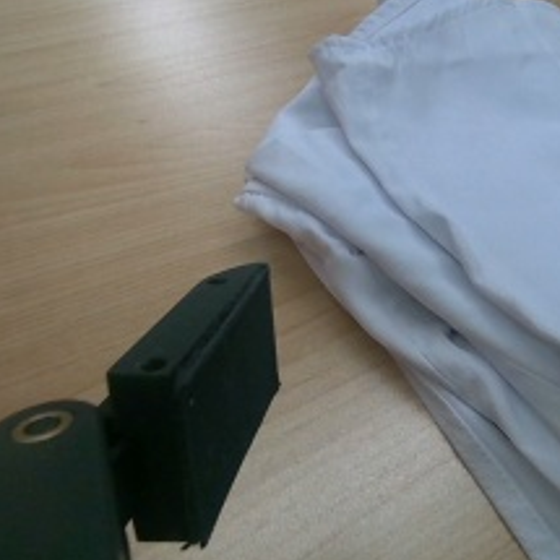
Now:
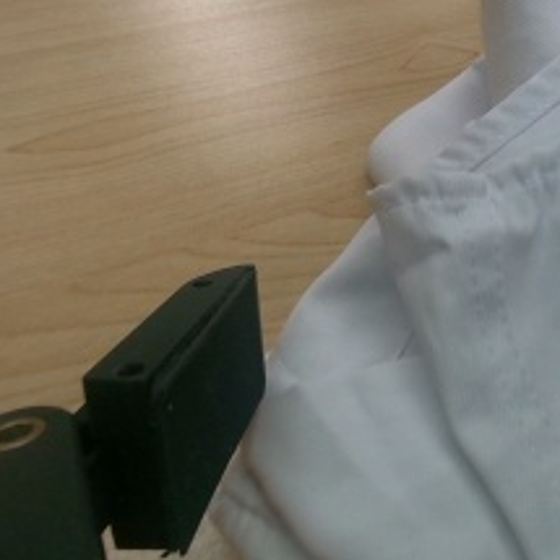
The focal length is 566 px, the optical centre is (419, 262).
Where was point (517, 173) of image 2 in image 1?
[381, 40]
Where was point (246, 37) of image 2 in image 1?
[237, 28]
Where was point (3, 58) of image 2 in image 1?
[86, 39]
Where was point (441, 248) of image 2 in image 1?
[342, 67]
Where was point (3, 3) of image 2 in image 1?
[79, 10]
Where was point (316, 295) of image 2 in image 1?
[286, 111]
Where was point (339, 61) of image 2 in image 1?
[302, 39]
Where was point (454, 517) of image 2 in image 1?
[351, 176]
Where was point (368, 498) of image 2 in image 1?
[311, 171]
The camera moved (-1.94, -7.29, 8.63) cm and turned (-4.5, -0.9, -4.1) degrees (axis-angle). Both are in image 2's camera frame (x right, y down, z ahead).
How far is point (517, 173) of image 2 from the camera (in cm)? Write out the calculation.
Match in image 1: (381, 40)
Lens distortion: small
Corrected for the turn = (381, 40) rotated by (4.5, 0.9, 4.1) degrees = (407, -15)
Shift in y = -15 - 173 = -188 px
Pixels from centre = -15 - 262 = -277 px
Depth = (focal length * move down - pixels from centre * move ahead) / shift = (566 * (-7.29) - (-277) * 8.63) / (-188) = (-4126.14 - (-2390.51)) / (-188) = -1735.63 / (-188) = 9.2 cm
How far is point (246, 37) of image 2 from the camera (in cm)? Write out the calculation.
Match in image 1: (237, 28)
Lens distortion: small
Corrected for the turn = (237, 28) rotated by (4.5, 0.9, 4.1) degrees = (259, -37)
Shift in y = -37 - 37 = -74 px
Pixels from centre = -37 - 262 = -299 px
Depth = (focal length * move down - pixels from centre * move ahead) / shift = (566 * (-7.29) - (-299) * 8.63) / (-74) = (-4126.14 - (-2580.37)) / (-74) = -1545.77 / (-74) = 20.9 cm
